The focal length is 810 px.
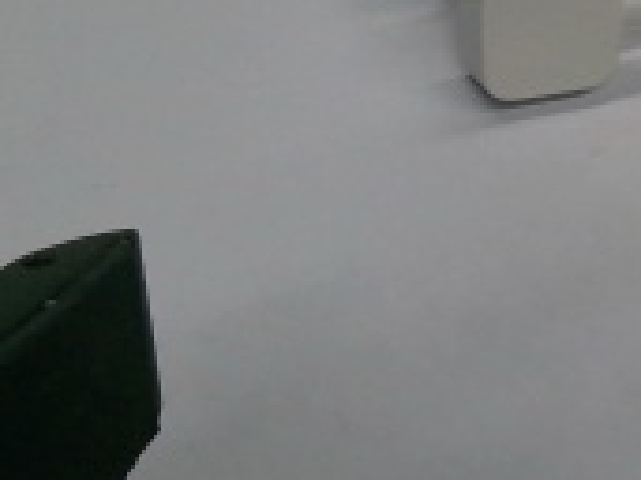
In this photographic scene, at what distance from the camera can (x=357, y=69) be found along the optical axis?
0.199m

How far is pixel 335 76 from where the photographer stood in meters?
0.197

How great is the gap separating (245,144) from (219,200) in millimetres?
16

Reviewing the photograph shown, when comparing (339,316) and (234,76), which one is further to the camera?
(234,76)

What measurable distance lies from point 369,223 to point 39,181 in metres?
0.067

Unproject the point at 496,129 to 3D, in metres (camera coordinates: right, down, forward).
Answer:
(0.041, -0.026, 0.186)

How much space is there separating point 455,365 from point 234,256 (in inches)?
1.94

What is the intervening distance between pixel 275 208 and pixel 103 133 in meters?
0.042

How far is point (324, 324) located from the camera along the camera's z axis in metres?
0.159

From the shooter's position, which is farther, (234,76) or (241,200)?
(234,76)

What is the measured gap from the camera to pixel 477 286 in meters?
0.162

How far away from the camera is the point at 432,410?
0.482 ft

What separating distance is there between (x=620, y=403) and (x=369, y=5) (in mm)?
121

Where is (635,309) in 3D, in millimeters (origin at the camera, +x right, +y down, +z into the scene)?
(64, 14, 157)

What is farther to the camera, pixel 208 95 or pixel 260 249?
pixel 208 95

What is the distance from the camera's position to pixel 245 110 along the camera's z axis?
191mm

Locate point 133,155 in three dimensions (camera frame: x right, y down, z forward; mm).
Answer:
(-38, -18, 184)

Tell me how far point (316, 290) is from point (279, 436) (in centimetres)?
3.0

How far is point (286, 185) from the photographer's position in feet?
0.585

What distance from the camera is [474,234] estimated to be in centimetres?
16.9

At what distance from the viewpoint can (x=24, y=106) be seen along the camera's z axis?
19.3cm

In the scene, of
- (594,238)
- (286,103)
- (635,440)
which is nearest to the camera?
(635,440)

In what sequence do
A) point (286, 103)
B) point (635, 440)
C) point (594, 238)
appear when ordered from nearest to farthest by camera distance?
point (635, 440), point (594, 238), point (286, 103)
